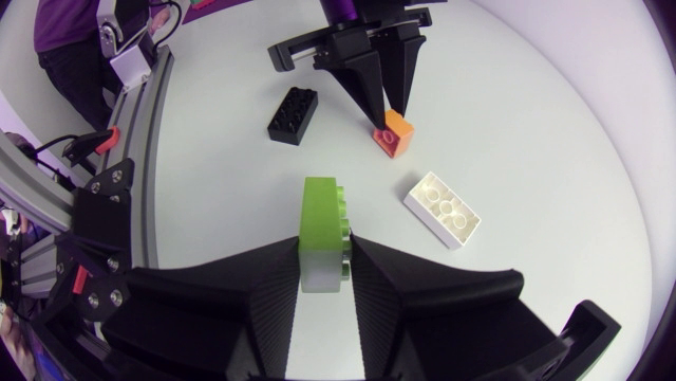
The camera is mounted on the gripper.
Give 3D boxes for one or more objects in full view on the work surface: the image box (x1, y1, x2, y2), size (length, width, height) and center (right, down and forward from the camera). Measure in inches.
1. black toy brick: [267, 87, 318, 145], [2.4, 1.3, 0.9], [-1.7, -3.0, 9.3] in

